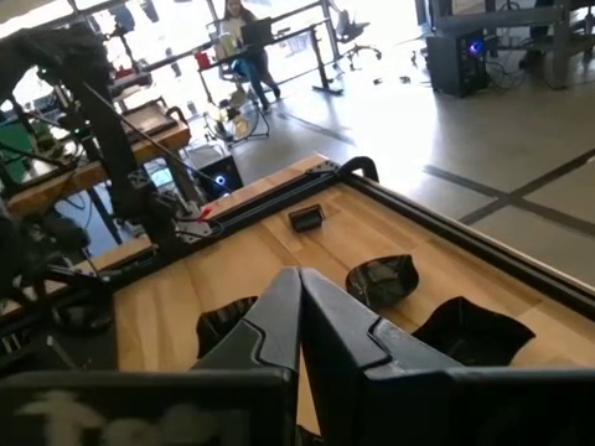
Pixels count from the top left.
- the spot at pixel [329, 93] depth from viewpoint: 476 cm
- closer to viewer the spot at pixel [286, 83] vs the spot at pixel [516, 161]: The spot at pixel [516, 161]
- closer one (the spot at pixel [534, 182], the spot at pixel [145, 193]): The spot at pixel [145, 193]
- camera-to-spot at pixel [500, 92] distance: 330 cm
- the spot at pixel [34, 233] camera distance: 48 cm
